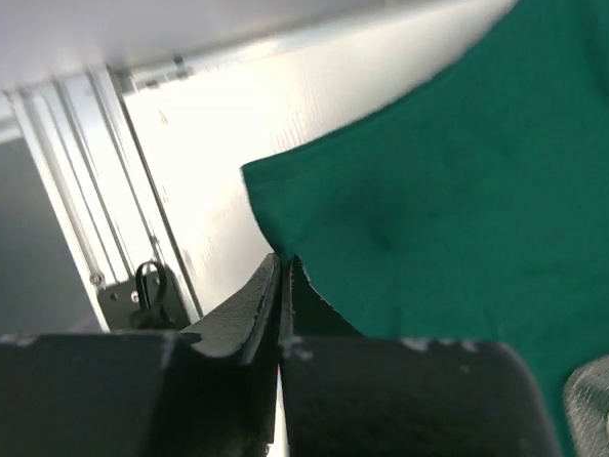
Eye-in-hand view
forward gap from the jaw tips along the gripper's axis to the cloth at pixel (462,213) = 19.0 centimeters
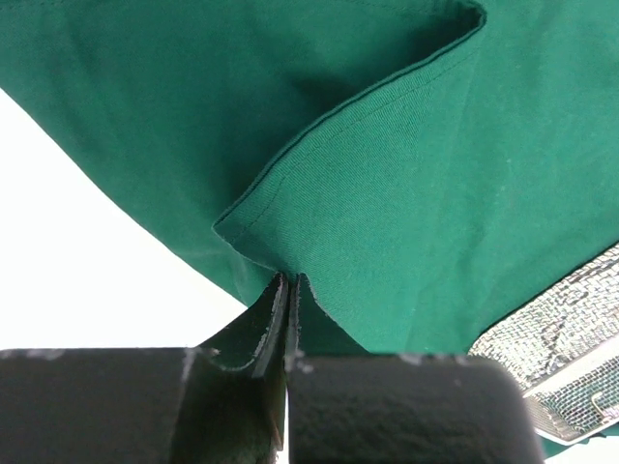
forward gap from the jaw tips along the gripper's axis to the cloth at pixel (413,154) = 5.6 centimeters
